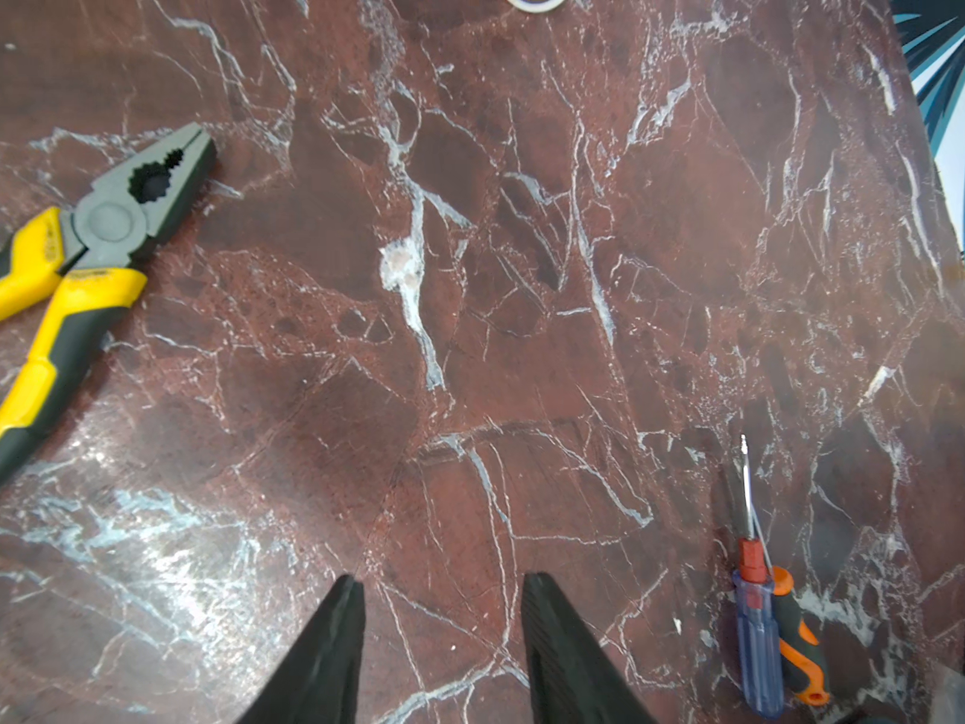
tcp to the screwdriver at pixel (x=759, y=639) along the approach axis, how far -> Still 82 millimetres.
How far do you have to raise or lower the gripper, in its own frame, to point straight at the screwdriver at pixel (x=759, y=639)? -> The gripper should go 160 millimetres down.
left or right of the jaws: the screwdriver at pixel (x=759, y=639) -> Right, that's it.
